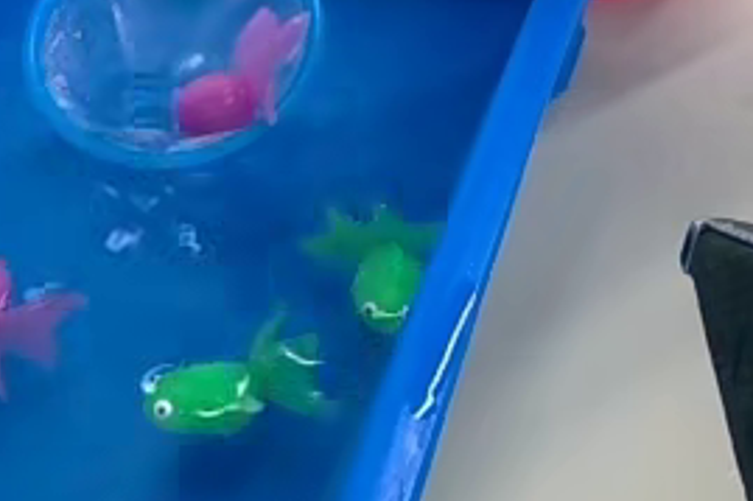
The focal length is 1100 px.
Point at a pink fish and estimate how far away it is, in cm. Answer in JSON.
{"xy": [222, 102], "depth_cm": 26.4}
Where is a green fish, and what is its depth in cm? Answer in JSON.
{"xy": [208, 396], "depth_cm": 21.6}
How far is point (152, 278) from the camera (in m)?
0.248
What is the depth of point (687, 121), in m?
0.324
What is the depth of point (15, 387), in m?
0.228
